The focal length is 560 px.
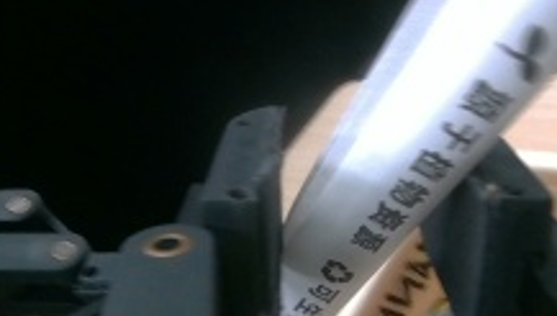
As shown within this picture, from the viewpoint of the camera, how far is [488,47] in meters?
0.063

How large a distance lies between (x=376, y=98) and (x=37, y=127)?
112.1 cm

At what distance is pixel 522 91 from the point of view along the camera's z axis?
65 mm

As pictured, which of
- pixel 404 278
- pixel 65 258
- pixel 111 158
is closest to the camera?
pixel 65 258

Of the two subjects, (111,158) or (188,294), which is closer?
(188,294)

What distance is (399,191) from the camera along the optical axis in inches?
3.13

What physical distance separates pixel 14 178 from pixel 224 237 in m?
1.102

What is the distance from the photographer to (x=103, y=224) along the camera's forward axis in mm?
1172

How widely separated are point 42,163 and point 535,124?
928 millimetres

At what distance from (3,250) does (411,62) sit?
0.312ft

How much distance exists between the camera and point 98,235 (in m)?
1.165

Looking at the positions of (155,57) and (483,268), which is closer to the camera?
(483,268)

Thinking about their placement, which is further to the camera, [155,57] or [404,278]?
[155,57]

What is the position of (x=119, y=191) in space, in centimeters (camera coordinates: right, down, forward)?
(-33.1, 6.8, 119.2)

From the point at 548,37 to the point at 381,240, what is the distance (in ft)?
0.130

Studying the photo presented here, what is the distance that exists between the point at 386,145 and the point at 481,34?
2.0cm

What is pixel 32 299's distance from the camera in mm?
120

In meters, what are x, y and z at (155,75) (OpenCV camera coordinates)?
(-0.268, -0.181, 1.224)

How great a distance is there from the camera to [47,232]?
144mm

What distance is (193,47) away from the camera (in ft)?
4.182

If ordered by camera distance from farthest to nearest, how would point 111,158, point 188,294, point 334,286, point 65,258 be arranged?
point 111,158, point 65,258, point 334,286, point 188,294

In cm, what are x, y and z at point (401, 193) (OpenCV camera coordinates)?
(1.8, 0.5, 8.0)

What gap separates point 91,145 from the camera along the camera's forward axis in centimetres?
115.3
